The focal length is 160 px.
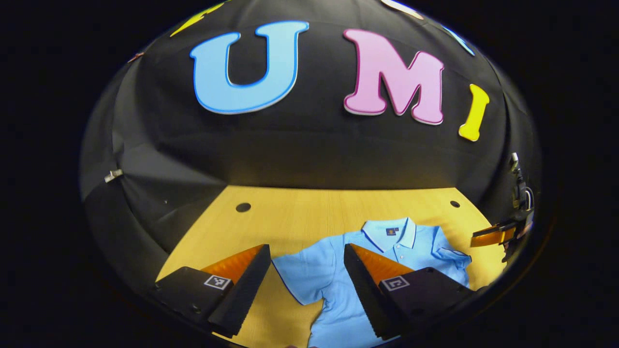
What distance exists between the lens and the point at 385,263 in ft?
0.301

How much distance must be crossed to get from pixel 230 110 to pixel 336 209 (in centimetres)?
43.4

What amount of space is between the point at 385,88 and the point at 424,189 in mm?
495

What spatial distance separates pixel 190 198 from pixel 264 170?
357mm

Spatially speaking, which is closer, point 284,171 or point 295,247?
point 295,247

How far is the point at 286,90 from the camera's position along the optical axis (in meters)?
0.298

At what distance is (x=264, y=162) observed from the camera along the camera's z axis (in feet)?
1.480

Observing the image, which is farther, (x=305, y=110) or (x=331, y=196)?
(x=331, y=196)

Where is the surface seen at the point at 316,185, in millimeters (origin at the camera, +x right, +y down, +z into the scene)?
(27, 29, 521)

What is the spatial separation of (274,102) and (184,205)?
56.6 centimetres

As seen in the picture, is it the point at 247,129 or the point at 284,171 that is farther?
the point at 284,171

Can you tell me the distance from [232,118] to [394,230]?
55.9 cm

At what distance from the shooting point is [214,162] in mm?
442

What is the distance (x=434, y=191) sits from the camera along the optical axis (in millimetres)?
519

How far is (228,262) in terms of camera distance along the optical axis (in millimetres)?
94

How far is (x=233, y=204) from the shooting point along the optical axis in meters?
0.469

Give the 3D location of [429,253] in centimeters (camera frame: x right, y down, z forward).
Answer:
(31.1, 22.2, 26.1)

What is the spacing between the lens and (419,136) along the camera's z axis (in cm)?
37.3

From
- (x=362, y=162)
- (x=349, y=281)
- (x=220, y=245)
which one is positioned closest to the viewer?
(x=349, y=281)

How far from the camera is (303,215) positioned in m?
0.436

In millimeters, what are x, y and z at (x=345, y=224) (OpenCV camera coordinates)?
(100, 147, 399)

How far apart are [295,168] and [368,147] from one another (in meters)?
0.231

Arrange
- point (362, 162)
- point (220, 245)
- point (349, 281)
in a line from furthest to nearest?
1. point (362, 162)
2. point (220, 245)
3. point (349, 281)
